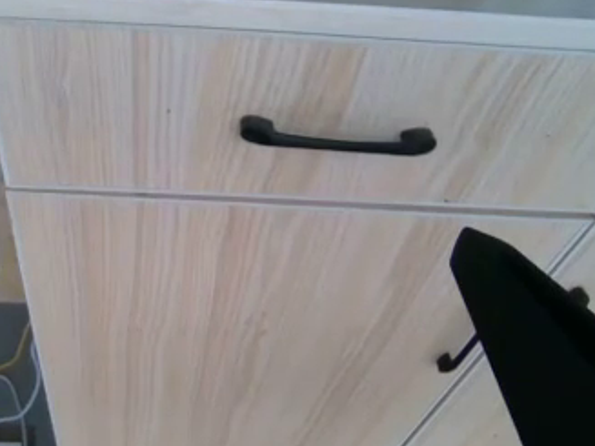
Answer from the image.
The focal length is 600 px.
What is the distance between the camera and the black drawer handle located at <339, 146>? [m] Leave out the unit.
=> 0.404
Tell me how far into the scene pixel <53, 392> sits, measured from the camera. [m] Leave out the unit.
=> 0.617
Estimate, in the real 3D scene, the distance from the black drawer handle located at <339, 146> to pixel <193, 355>. [m] Leave out the unit.
=> 0.293
Could you tell me how far apart pixel <355, 30> and pixel <80, 75> really are? [m] Leave out the unit.
=> 0.161
